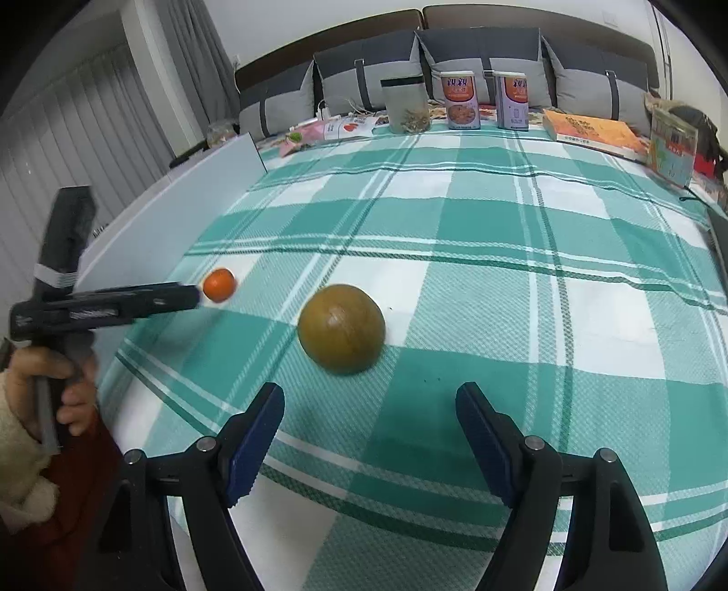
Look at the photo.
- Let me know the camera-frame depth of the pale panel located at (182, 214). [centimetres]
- 33.0 centimetres
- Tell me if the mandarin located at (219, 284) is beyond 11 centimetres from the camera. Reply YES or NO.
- YES
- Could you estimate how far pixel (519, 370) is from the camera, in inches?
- 5.3 inches
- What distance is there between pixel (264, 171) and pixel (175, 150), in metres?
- 1.805 metres
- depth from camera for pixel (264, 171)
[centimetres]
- 47.9 centimetres
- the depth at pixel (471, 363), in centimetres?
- 14.4 centimetres
